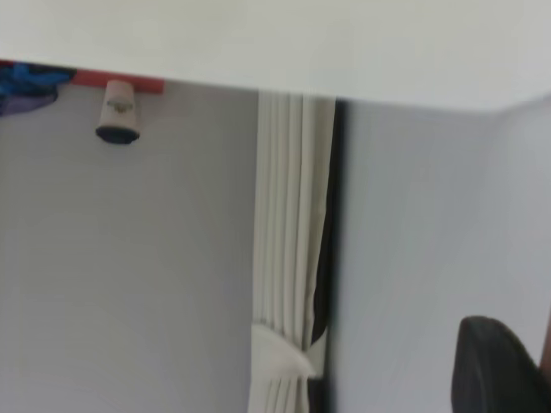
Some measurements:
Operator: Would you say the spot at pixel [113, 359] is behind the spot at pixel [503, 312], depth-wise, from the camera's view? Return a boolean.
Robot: True
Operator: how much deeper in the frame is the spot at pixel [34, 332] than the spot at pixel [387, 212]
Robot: 1.3 ft
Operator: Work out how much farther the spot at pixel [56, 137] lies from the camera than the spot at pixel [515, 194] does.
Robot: 2.8 ft
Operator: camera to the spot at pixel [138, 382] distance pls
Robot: 4.6 ft
